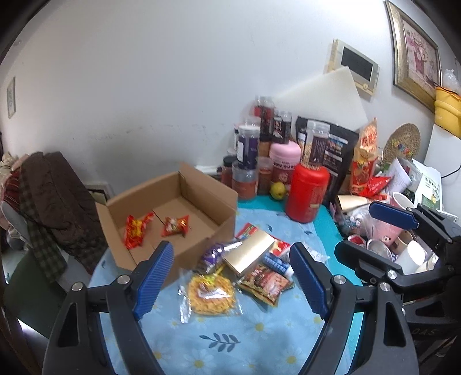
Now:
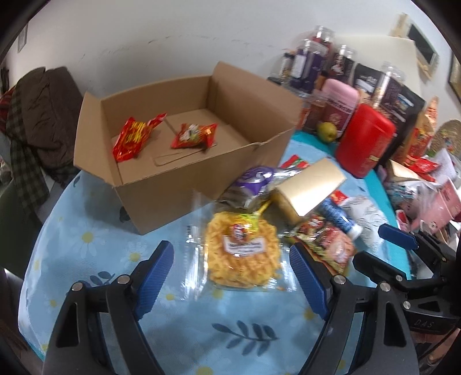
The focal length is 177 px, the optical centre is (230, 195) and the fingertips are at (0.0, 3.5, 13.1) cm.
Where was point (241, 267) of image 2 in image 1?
[209, 303]
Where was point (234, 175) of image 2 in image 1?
[201, 253]
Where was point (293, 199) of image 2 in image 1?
[234, 263]
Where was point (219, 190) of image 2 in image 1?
[194, 263]
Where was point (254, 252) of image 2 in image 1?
[215, 295]
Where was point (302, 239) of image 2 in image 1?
[246, 284]
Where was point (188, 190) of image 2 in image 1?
[175, 267]
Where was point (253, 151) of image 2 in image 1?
[207, 240]
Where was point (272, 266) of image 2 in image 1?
[228, 301]
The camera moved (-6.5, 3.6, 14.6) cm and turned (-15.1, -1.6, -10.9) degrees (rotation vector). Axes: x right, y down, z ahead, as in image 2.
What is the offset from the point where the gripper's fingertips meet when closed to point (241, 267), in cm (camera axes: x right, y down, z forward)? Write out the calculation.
Same point in image 1: (209, 303)
Lens distortion: too large to triangulate
Depth: about 15.1 cm
Right of the camera: about 1.0 cm
Down from the camera: about 6.5 cm
From the fingertips = (right, down, depth) - fingertips = (1.0, 6.5, 15.1) - (0.0, 3.5, 13.1) = (1.0, 3.0, 2.0) cm
Between the fingers? no
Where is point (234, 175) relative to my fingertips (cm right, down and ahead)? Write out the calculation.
Same point in image 1: (201, 253)
Lens distortion: too large to triangulate
Depth: about 19.8 cm
Right of the camera = (x - centre x) * depth / focal length = (234 - 230) * 19.8 / 177 = 0.4 cm
Down from the camera = (y - centre y) * depth / focal length = (175 - 195) * 19.8 / 177 = -2.2 cm
From the fingertips = (right, down, depth) - fingertips = (0.4, -2.2, 19.8) - (0.0, 3.5, 13.1) = (0.4, -5.7, 6.7) cm
Between the fingers? no
